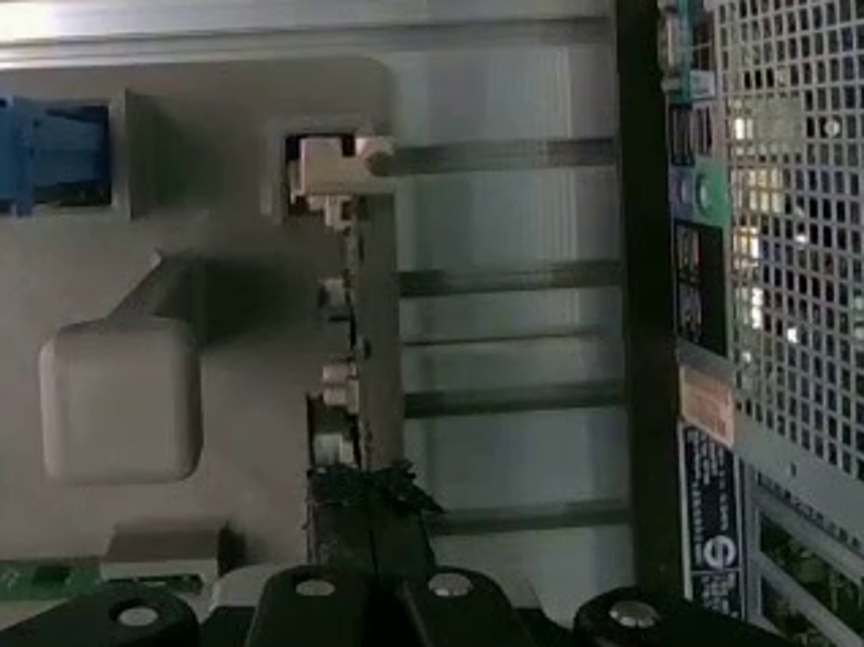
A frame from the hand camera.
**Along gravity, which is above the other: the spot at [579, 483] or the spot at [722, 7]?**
The spot at [722, 7]

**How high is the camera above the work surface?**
34.4 cm

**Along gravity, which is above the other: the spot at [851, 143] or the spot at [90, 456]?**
The spot at [90, 456]

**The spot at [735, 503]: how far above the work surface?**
1.5 cm

